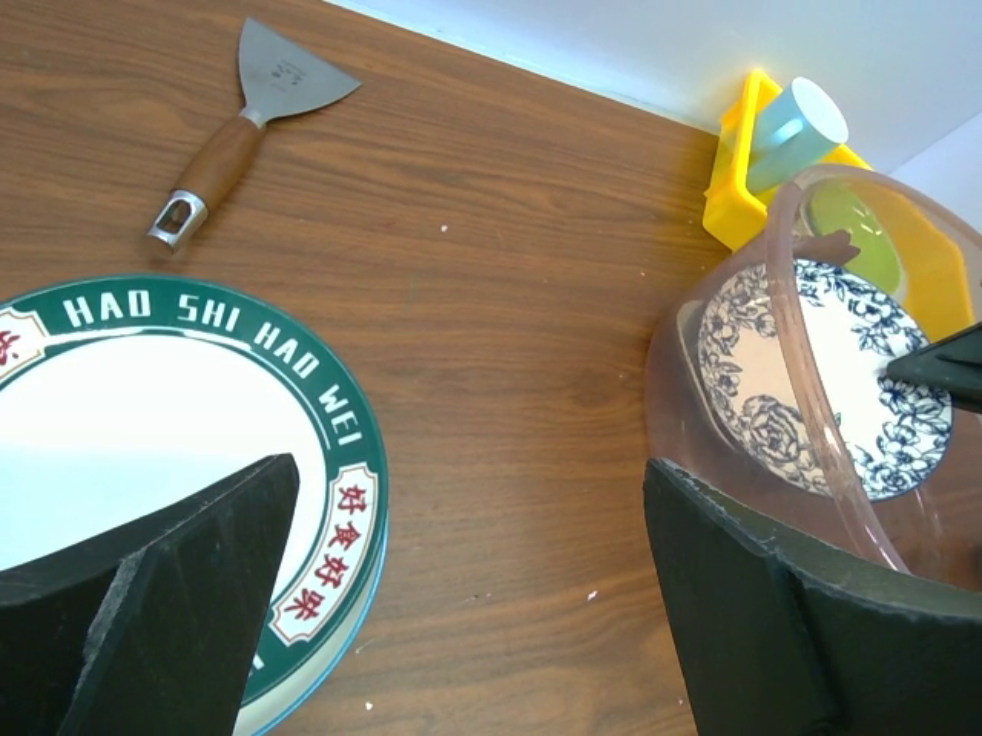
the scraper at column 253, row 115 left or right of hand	Left.
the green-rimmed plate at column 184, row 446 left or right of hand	Left.
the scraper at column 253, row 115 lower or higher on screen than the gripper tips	Higher.
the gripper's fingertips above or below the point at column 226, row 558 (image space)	Above.
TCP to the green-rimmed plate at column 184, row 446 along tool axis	8.0 cm.
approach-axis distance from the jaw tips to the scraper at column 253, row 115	29.6 cm.
